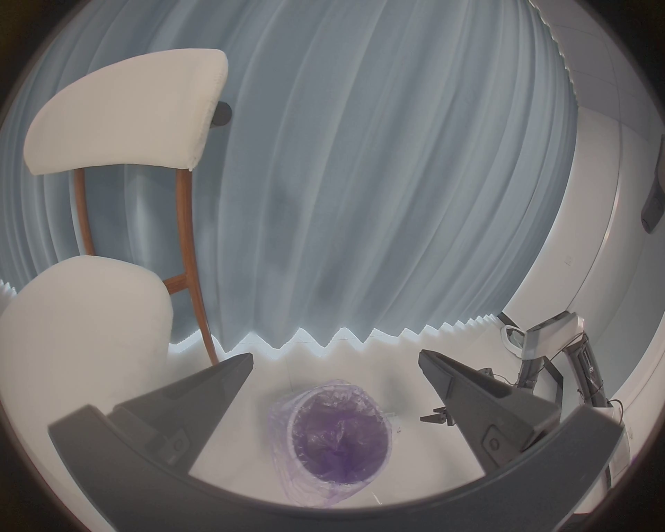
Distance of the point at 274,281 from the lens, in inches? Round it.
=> It's roughly 20 inches from the lens.
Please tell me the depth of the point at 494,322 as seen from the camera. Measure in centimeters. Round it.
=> Roughly 139 centimeters from the viewpoint.
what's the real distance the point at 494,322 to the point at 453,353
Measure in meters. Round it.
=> Roughly 1.02 meters in a straight line.
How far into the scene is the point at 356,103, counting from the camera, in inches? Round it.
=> It's 13 inches away.
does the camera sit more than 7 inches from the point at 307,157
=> yes
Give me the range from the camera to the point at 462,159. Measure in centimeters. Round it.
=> Close to 44 centimeters.
